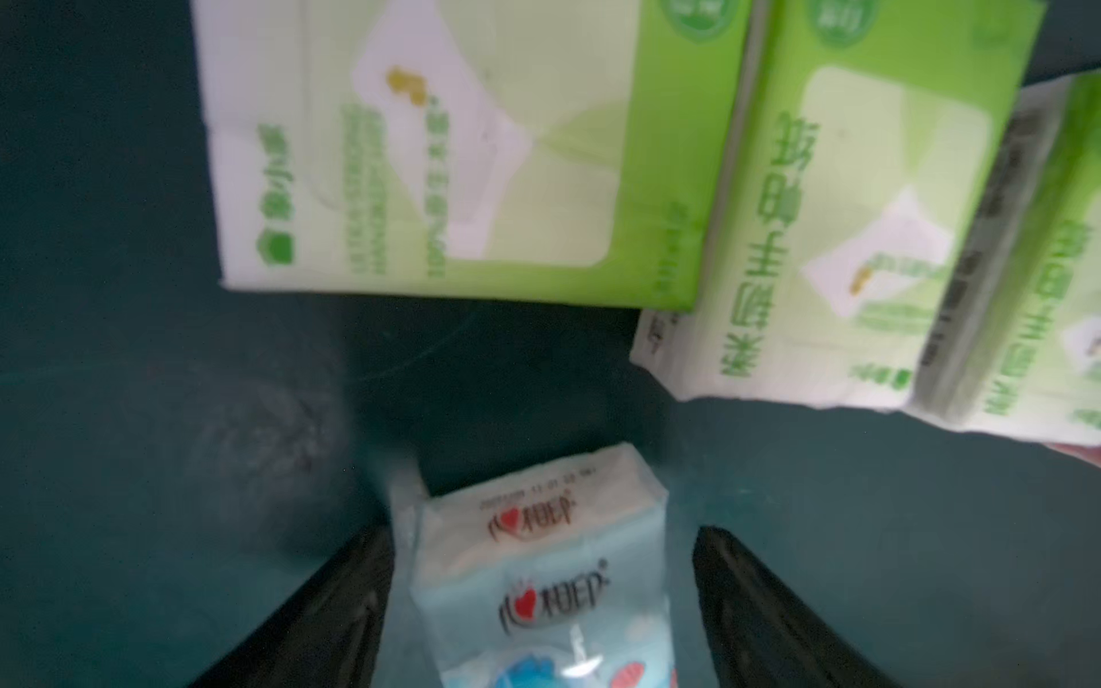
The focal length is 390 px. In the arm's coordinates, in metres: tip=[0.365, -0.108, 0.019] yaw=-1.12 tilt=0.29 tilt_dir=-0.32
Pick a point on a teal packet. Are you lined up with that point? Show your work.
Teal packet: at (537, 596)
Going straight down, the gripper lands at: (545, 552)
Offset right in the picture: about -0.006 m
Offset up in the picture: about 0.010 m (measured in the arm's xy plane; from this camera angle, the point appears below the landing spot)
Picture right, in the arm's axes = (cos(yaw), sin(yaw)) = (cos(-1.12), sin(-1.12)) = (0.436, -0.900)
Picture up, in the arm's axes = (-sin(yaw), cos(yaw)) = (0.900, 0.436)
Move = offset right * picture right + offset up * picture up = -0.006 * (0.436, -0.900) + 0.010 * (0.900, 0.436) = (0.006, 0.010) m
Goal = tip + move = (0.365, -0.108) + (0.006, 0.010) = (0.371, -0.098) m
Distance to move = sqrt(0.006^2 + 0.010^2) = 0.012 m
Lined up (within 0.02 m)? 0.012 < 0.02, so yes
